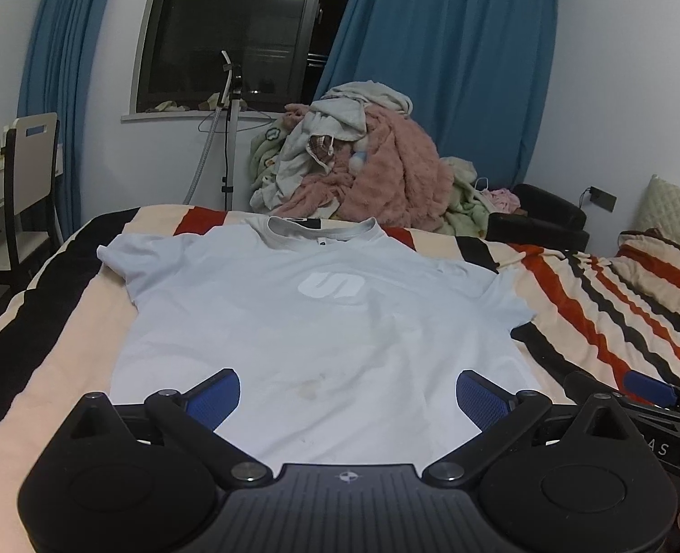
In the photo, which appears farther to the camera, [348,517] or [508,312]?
[508,312]

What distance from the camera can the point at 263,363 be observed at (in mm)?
345

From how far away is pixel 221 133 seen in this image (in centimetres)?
137.5

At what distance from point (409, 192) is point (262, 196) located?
57.8 centimetres

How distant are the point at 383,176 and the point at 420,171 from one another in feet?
0.57

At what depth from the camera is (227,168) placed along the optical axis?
136.7 cm

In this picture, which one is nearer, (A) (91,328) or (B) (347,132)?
(A) (91,328)

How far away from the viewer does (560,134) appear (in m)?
1.58

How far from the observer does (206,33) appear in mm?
1325

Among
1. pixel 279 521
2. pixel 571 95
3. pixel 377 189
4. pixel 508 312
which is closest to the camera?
pixel 279 521

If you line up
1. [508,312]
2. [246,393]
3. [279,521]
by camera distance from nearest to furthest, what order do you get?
[279,521], [246,393], [508,312]

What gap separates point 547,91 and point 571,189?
2.292 feet

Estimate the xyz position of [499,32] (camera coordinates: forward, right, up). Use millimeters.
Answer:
(1426, 926, 1460)

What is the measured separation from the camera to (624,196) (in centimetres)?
119.0

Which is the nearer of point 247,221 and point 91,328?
point 91,328

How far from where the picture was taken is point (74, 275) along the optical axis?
0.38 metres

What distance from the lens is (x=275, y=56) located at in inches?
58.42

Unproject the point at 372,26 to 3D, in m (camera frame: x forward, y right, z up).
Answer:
(1.343, 0.154, 1.259)

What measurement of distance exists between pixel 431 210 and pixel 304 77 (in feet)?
3.37

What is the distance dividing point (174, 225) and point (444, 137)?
157.6 cm

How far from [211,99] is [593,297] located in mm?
1828

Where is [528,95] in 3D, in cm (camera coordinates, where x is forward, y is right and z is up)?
(164.3, 117.2, 115.2)

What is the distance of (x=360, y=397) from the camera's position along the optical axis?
323 mm
